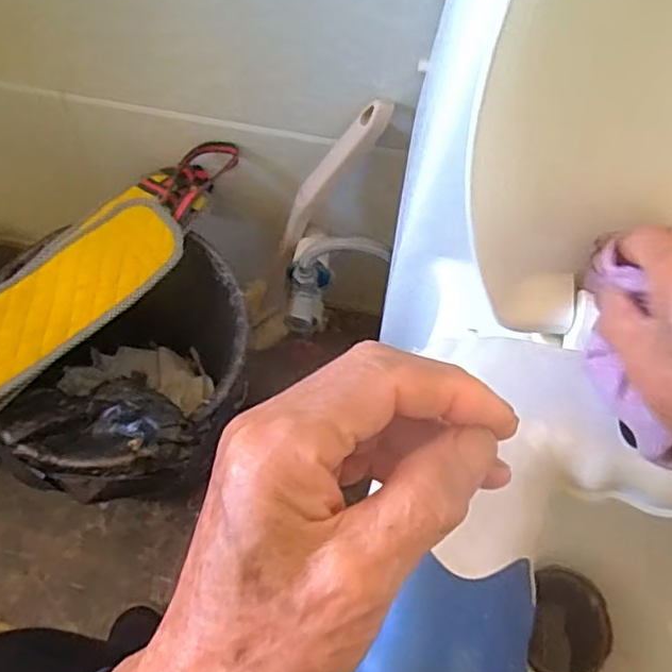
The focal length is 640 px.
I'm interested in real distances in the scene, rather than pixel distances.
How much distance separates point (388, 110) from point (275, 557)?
43.3cm

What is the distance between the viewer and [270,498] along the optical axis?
0.176 m

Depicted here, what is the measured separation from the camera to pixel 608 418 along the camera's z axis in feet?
1.207

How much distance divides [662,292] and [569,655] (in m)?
0.362

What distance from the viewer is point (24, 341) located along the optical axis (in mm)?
523

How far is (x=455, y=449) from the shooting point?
204 mm

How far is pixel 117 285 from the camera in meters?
0.567

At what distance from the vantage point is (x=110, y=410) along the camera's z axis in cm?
52.1

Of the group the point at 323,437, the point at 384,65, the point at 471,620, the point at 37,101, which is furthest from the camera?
the point at 37,101

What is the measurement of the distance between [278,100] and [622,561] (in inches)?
19.29

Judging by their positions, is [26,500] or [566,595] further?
[26,500]

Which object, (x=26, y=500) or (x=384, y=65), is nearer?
(x=384, y=65)

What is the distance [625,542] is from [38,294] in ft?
1.769

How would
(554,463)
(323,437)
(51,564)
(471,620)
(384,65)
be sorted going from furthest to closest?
(51,564) > (384,65) > (554,463) > (471,620) > (323,437)

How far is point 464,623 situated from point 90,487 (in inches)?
12.07

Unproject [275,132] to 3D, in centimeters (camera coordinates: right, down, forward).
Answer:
(-5.7, -19.4, 58.8)

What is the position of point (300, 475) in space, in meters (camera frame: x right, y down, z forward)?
(-0.010, 0.038, 0.179)

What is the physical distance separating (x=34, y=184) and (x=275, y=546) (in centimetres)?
73.9

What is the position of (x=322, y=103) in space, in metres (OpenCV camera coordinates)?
(-0.012, -0.208, 0.553)

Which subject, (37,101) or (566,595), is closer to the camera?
(566,595)

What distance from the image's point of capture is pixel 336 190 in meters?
0.628

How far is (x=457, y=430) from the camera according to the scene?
8.13 inches

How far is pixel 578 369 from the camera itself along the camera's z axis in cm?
37.3
